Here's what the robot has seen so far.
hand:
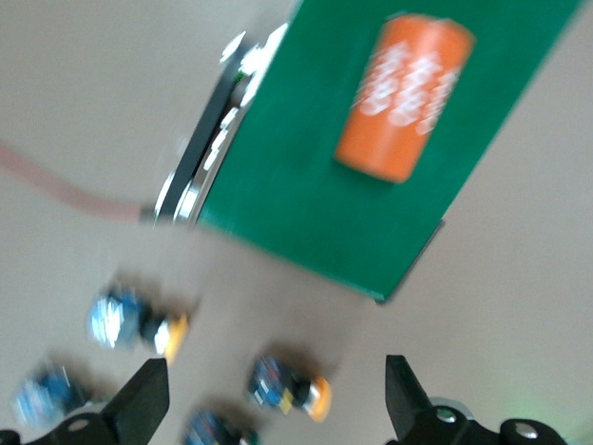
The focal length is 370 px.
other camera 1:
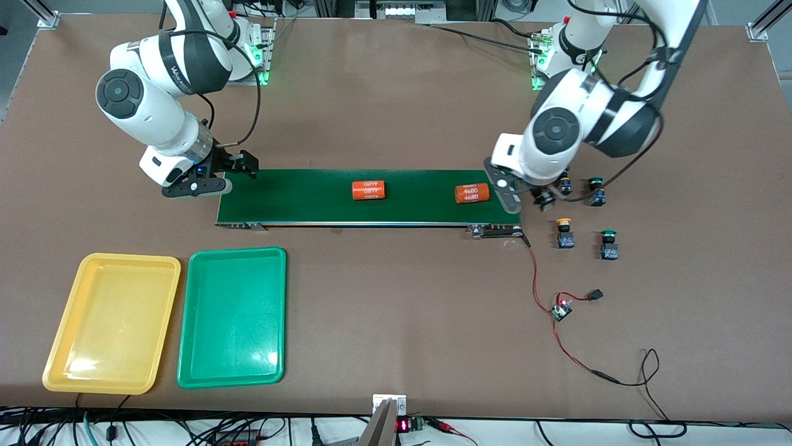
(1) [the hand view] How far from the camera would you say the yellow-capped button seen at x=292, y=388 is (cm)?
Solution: 35.3
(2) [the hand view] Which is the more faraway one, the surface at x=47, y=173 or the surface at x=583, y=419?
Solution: surface at x=583, y=419
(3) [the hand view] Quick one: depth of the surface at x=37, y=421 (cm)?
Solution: 34.3
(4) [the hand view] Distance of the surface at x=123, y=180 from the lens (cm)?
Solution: 30.0
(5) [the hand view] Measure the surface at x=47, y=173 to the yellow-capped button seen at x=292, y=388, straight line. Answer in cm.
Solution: 28.4
